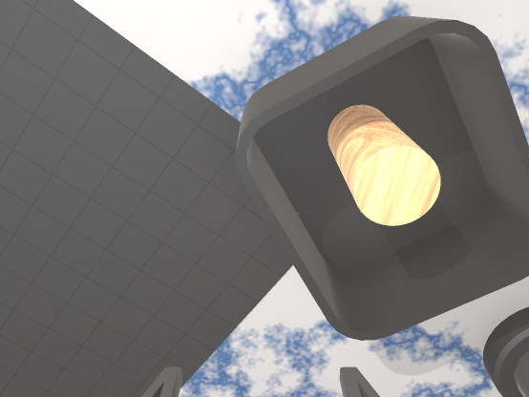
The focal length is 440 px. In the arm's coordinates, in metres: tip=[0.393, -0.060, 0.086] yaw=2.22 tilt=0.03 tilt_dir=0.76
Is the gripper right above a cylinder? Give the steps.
Cylinder: at (383, 166)
Where the gripper would land: (261, 203)
Offset right in the image ≈ 0.055 m
Offset up in the image ≈ 0.028 m
Image right, in the arm's axes = (cos(yaw), sin(yaw)) = (cos(2.22), sin(2.22)) = (-0.605, 0.797)
Image up, in the arm's axes = (-sin(yaw), cos(yaw)) = (-0.797, -0.605)
Move = offset right × image right + offset up × image up = 0.055 × (-0.605, 0.797) + 0.028 × (-0.797, -0.605) = (-0.056, 0.027) m
Target = tip + move = (0.393, -0.060) + (-0.056, 0.027) = (0.337, -0.033) m
Length of the move = √((-0.056)² + 0.027²) = 0.062 m
Lined up (within 0.02 m)? 0.062 ≥ 0.02, so no
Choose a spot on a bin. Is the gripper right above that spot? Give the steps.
Bin: at (450, 121)
Where the gripper would land: (261, 203)
Offset right in the image ≈ 0.122 m
Offset up in the image ≈ 0.028 m
Image right, in the arm's axes = (cos(yaw), sin(yaw)) = (cos(2.22), sin(2.22)) = (-0.605, 0.797)
Image up, in the arm's axes = (-sin(yaw), cos(yaw)) = (-0.797, -0.605)
Move = offset right × image right + offset up × image up = 0.122 × (-0.605, 0.797) + 0.028 × (-0.797, -0.605) = (-0.096, 0.080) m
Target = tip + move = (0.393, -0.060) + (-0.096, 0.080) = (0.297, 0.020) m
Length of the move = √((-0.096)² + 0.080²) = 0.125 m
Lined up (within 0.02 m)? 0.125 ≥ 0.02, so no
